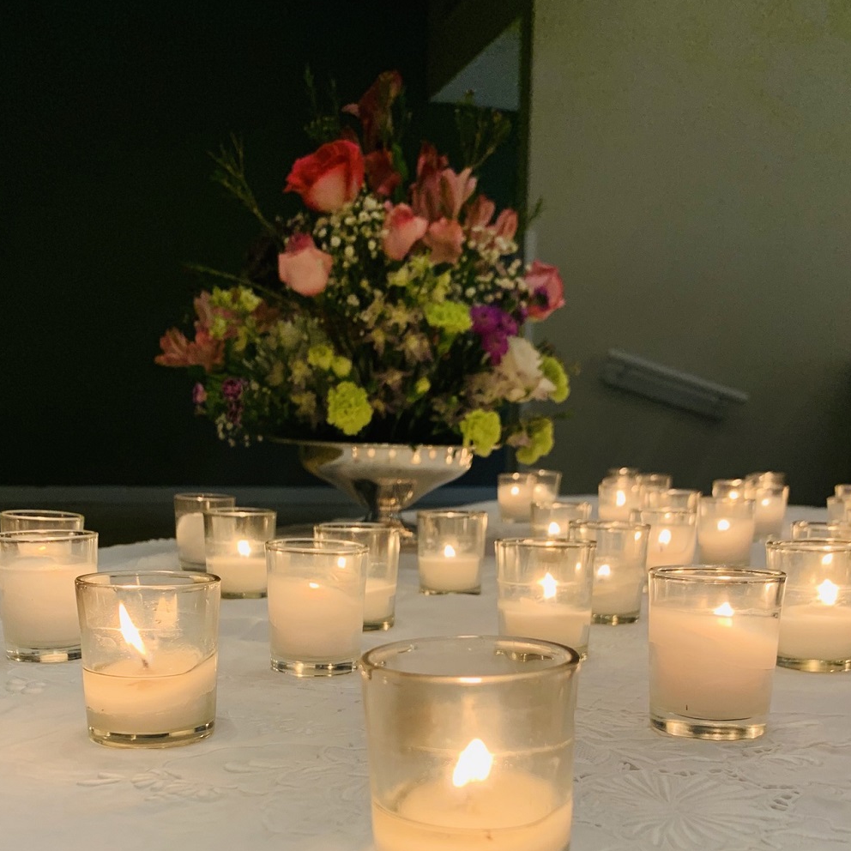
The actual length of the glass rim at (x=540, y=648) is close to 5.4 cm.
